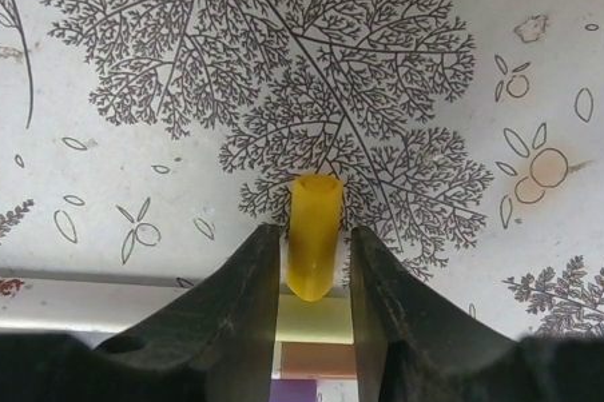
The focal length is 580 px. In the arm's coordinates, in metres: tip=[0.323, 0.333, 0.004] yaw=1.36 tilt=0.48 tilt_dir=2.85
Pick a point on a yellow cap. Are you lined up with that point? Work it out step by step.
Yellow cap: at (317, 188)
Spot straight below the gripper: (313, 233)
Error right in the image ~ 0.001 m
Error up in the image ~ 0.014 m
Image right, in the arm's axes = (cos(yaw), sin(yaw)) = (cos(1.36), sin(1.36)) = (0.209, 0.978)
Image up, in the arm's axes = (-sin(yaw), cos(yaw)) = (-0.978, 0.209)
Move = error right * image right + error up * image up = 0.001 * (0.209, 0.978) + 0.014 * (-0.978, 0.209) = (-0.013, 0.004) m
Goal = tip + move = (0.323, 0.333) + (-0.013, 0.004) = (0.310, 0.337) m
Distance to move = sqrt((-0.013)**2 + 0.004**2) = 0.014 m
Lined up (within 0.02 m)? 0.014 < 0.02, so yes
